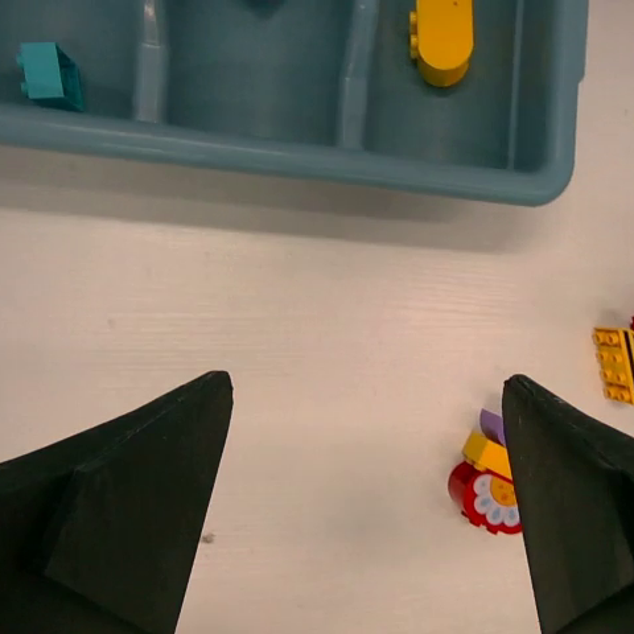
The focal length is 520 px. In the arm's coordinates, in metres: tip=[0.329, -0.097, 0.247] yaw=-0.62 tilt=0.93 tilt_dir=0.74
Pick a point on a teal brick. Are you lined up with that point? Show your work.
Teal brick: pixel (50, 73)
Going straight down, the gripper lands at: (288, 353)
Gap right in the image ≈ -0.144 m
Gap up in the image ≈ 0.167 m
Image right, in the arm's axes = (cos(yaw), sin(yaw)) = (cos(-0.62), sin(-0.62)) = (0.814, -0.581)
Image up, in the arm's axes = (-sin(yaw), cos(yaw)) = (0.581, 0.814)
Move = gap right × image right + gap up × image up = -0.144 × (0.814, -0.581) + 0.167 × (0.581, 0.814) = (-0.020, 0.220) m
Target = tip + move = (0.329, -0.097) + (-0.020, 0.220) = (0.309, 0.123) m
Distance to move = √((-0.020)² + 0.220²) = 0.221 m
Lined up (within 0.02 m)? 0.221 ≥ 0.02, so no
